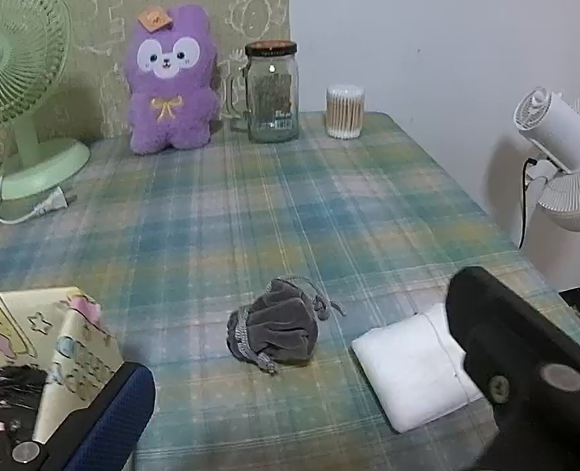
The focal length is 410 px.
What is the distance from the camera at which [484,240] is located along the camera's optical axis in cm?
37.8

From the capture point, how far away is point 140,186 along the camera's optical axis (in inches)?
19.12

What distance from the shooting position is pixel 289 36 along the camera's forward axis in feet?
1.982

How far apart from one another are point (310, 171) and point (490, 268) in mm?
247

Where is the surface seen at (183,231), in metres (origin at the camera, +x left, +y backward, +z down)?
(0.108, -0.403, -0.004)

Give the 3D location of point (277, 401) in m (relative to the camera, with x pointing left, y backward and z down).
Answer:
(0.009, -0.245, 0.105)

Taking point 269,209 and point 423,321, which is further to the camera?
point 269,209

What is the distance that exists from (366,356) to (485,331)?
0.186 metres

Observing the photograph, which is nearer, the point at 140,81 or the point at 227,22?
the point at 140,81

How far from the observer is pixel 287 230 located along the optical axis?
15.69 inches

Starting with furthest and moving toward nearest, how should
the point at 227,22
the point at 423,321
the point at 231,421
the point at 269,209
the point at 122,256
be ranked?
the point at 227,22 → the point at 269,209 → the point at 122,256 → the point at 423,321 → the point at 231,421

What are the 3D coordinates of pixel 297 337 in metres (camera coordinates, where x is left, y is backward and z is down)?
(-0.004, -0.240, 0.061)

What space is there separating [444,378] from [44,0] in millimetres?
554

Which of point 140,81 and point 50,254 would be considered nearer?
point 50,254

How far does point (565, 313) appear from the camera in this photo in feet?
0.942

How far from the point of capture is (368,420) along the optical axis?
0.230 meters

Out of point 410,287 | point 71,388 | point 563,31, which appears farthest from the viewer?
point 563,31

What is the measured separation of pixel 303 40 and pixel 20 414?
0.623m

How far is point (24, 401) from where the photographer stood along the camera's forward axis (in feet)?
0.586

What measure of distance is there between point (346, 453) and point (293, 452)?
3.1cm

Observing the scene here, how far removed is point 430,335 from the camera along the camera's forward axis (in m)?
0.248

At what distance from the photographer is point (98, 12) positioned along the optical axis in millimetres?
521

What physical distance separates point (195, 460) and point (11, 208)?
0.442 metres
